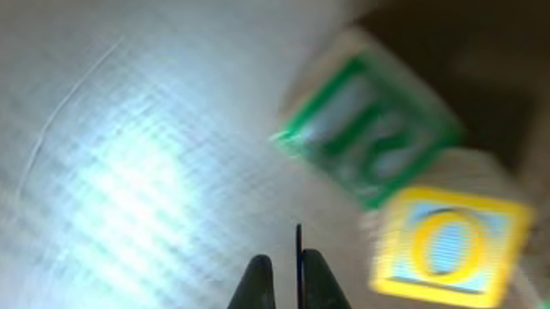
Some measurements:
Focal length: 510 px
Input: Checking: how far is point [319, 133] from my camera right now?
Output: 11.1 cm
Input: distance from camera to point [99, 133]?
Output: 14.8 cm
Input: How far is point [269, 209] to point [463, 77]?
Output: 6.7 cm
